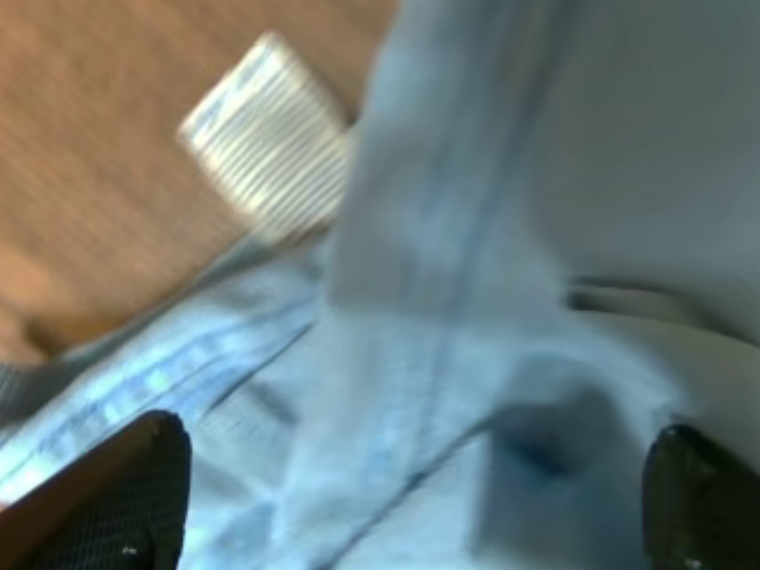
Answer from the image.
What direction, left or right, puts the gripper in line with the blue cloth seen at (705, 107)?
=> Right.
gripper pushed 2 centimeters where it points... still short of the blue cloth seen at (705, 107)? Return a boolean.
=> True
